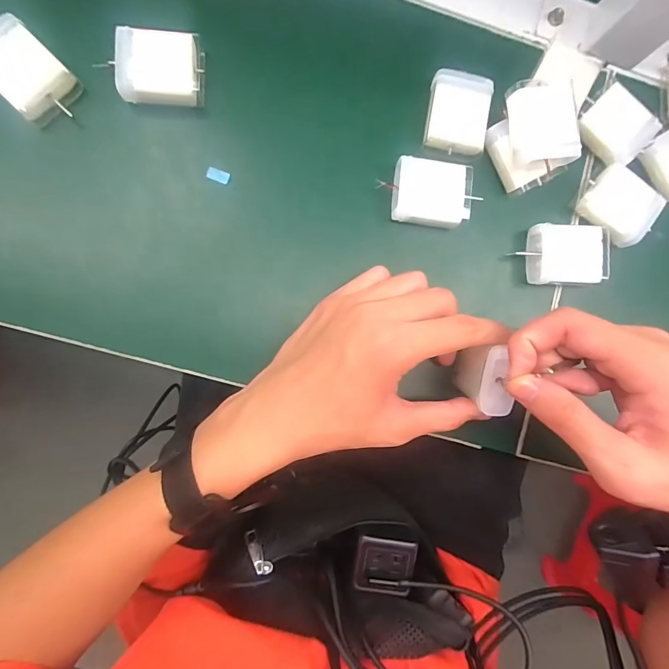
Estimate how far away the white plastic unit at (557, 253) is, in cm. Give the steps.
Opposite edges: (506, 254), (608, 252)
Actual span ≈ 7.3 cm
Span in pixels = √((608 − 506)² + (254 − 252)²) = 102 px
Focal length ≈ 390 px
Depth = focal length × actual span / span in pixels = 390 × 7.3 / 102 = 27.9 cm
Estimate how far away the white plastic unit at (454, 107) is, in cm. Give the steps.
Opposite edges: (464, 71), (449, 154)
Actual span ≈ 5.8 cm
Span in pixels = √((464 − 449)² + (154 − 71)²) = 84 px
Depth = focal length × actual span / span in pixels = 390 × 5.8 / 84 = 26.9 cm
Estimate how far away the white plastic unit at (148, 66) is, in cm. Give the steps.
Opposite edges: (92, 66), (204, 66)
Actual span ≈ 7.2 cm
Span in pixels = 204 − 92 = 112 px
Depth = focal length × actual span / span in pixels = 390 × 7.2 / 112 = 25.1 cm
